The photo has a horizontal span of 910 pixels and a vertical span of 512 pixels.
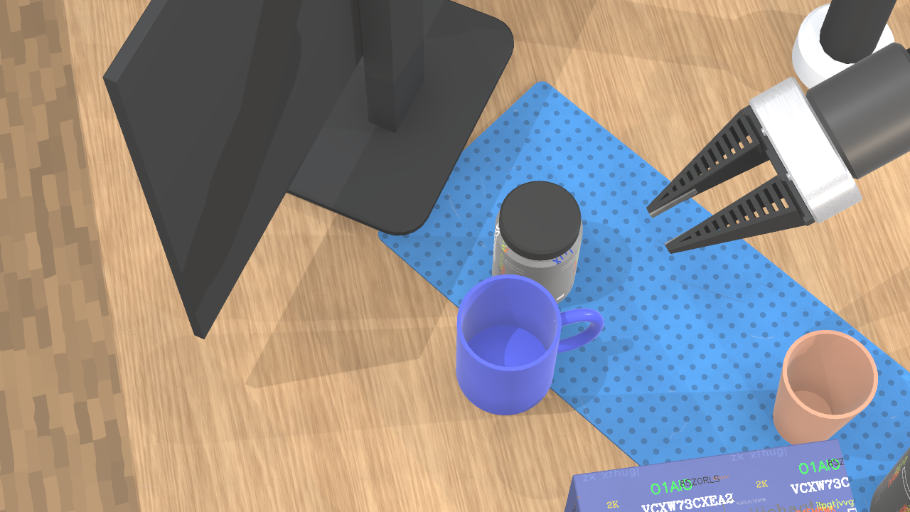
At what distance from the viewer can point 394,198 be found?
132.6 centimetres

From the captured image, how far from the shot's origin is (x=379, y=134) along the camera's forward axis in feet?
4.431

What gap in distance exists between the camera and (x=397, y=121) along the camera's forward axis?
134.1 cm

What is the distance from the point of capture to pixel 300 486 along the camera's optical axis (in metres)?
1.237

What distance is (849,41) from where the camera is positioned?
4.360ft

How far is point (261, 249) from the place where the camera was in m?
1.320

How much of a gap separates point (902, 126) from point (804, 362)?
11.37 inches

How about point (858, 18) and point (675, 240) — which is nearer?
point (675, 240)

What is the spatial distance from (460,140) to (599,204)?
12.5 cm

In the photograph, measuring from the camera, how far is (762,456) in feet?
3.375

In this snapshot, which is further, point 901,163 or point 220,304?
point 901,163

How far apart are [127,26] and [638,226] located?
466 mm

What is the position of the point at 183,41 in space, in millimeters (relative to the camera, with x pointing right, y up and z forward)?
(-150, 119, 914)

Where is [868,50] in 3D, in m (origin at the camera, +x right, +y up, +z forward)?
(0.336, 0.167, 1.343)

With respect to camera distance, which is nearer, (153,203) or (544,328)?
(153,203)

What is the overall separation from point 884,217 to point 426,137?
0.377 m

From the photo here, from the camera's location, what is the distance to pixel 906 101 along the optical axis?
974 millimetres
